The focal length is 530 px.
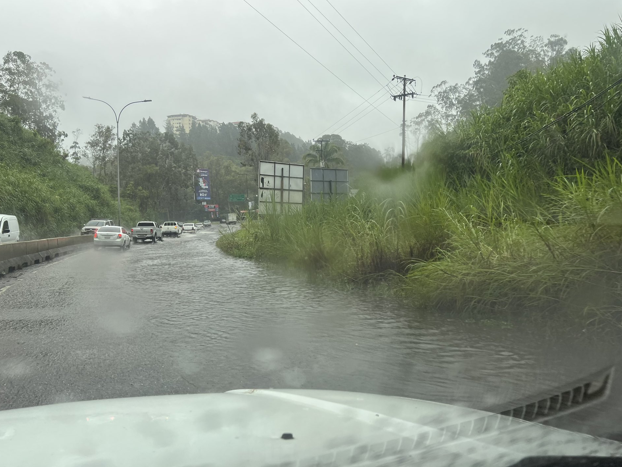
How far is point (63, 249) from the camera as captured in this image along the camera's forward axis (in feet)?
84.6

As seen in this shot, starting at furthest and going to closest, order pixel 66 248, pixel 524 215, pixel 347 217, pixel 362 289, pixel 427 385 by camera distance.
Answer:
1. pixel 66 248
2. pixel 347 217
3. pixel 362 289
4. pixel 524 215
5. pixel 427 385

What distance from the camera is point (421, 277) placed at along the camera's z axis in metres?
8.94

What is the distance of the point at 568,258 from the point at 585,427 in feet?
12.4

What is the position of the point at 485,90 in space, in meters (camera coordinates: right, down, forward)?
(13.25, -10.87, 40.45)

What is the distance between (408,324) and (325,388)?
3083mm

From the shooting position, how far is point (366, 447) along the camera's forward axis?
2021 millimetres

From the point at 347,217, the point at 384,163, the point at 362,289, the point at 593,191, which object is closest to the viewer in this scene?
the point at 593,191

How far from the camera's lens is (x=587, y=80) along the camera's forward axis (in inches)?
503

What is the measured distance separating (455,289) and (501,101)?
1112 cm

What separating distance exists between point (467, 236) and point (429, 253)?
1965 mm

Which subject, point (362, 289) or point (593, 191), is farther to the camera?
point (362, 289)

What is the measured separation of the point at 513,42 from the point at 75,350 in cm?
4598

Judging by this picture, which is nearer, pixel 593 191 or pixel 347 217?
pixel 593 191

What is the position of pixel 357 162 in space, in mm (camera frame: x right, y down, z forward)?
(1478, -2247, 16928)

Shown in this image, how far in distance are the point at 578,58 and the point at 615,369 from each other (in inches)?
455

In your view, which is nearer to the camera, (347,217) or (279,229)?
(347,217)

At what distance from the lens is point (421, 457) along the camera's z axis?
1917 mm

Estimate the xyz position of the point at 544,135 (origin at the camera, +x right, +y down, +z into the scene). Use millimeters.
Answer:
(5498, -2307, 12535)

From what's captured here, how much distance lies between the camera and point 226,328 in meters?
7.44

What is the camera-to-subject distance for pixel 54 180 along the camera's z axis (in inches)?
1909

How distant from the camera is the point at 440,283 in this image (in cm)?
832

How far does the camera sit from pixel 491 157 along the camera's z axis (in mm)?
14574
